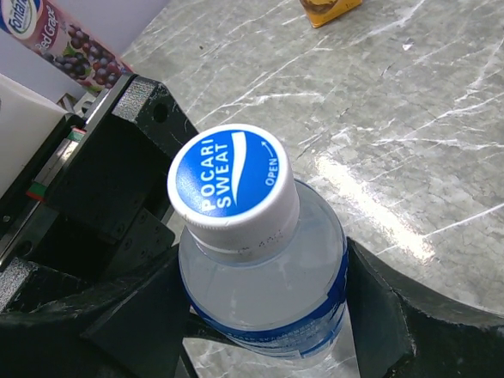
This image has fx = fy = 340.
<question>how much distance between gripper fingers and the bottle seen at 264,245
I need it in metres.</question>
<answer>0.06</answer>
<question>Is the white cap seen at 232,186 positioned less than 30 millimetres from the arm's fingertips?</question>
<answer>No</answer>
